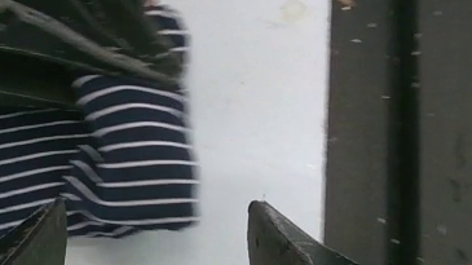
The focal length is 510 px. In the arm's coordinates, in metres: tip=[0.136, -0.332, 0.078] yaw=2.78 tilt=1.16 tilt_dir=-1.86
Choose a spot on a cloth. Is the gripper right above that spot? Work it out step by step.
Cloth: at (115, 155)
Going straight down, the gripper lands at: (170, 228)
Offset right in the image ~ -0.016 m
Offset up in the image ~ 0.024 m
Image right, in the arm's axes = (cos(yaw), sin(yaw)) = (cos(2.78), sin(2.78)) = (-0.935, 0.354)
Image up, in the arm's axes = (-sin(yaw), cos(yaw)) = (-0.354, -0.935)
Move = offset right * image right + offset up * image up = -0.016 * (-0.935, 0.354) + 0.024 * (-0.354, -0.935) = (0.006, -0.028) m
Target = tip + move = (0.136, -0.332) + (0.006, -0.028) = (0.142, -0.360) m
Distance to move = sqrt(0.006**2 + (-0.028)**2) = 0.029 m
Lined up (within 0.02 m)? 0.029 >= 0.02, so no
